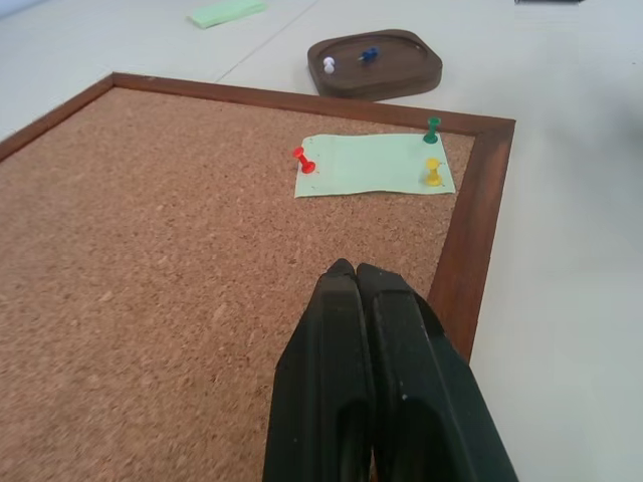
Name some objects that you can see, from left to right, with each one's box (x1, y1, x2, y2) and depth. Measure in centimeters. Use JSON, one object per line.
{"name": "framed cork board", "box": [0, 73, 514, 482], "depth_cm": 16.6}
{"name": "red push pin", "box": [293, 147, 315, 174], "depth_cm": 19.8}
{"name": "light green paper", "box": [295, 134, 455, 198], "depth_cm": 20.0}
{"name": "brown wooden tray", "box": [307, 29, 443, 100], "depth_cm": 27.6}
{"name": "blue push pin", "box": [358, 47, 379, 63], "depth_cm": 28.7}
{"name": "green push pin", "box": [423, 117, 441, 144], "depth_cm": 20.7}
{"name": "yellow push pin", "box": [426, 158, 442, 187], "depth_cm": 18.3}

